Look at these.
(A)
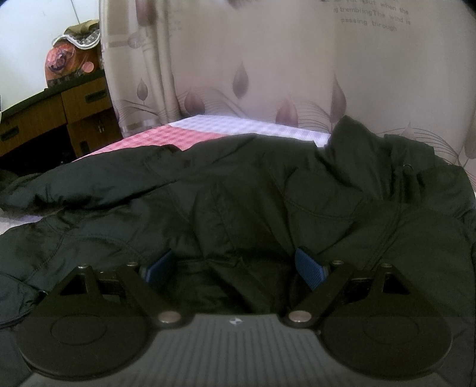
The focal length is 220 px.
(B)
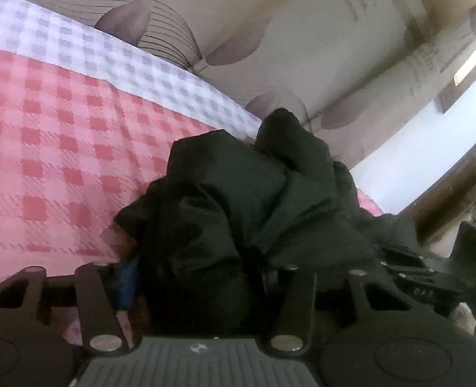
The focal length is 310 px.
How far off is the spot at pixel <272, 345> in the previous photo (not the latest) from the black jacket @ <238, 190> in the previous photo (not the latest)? 0.158 m.
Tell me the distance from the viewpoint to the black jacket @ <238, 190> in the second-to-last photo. 0.197 m.
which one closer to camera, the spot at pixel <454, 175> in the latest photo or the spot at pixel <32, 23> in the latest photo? The spot at pixel <32, 23> in the latest photo.
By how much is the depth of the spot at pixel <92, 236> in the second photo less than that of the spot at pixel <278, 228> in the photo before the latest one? 0.025 m.
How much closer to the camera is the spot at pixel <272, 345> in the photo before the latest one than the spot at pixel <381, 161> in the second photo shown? 0.718 m.
